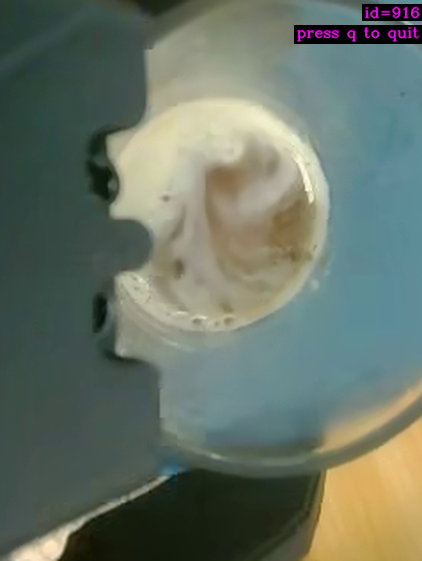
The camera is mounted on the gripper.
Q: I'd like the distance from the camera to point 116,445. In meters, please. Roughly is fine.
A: About 0.06 metres.
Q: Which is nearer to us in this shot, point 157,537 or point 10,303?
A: Point 10,303.
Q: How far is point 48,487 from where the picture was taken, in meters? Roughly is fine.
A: About 0.05 metres.
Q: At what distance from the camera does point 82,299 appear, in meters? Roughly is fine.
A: About 0.05 metres.
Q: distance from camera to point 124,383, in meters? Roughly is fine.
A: About 0.06 metres.
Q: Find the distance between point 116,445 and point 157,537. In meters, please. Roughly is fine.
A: About 0.04 metres.
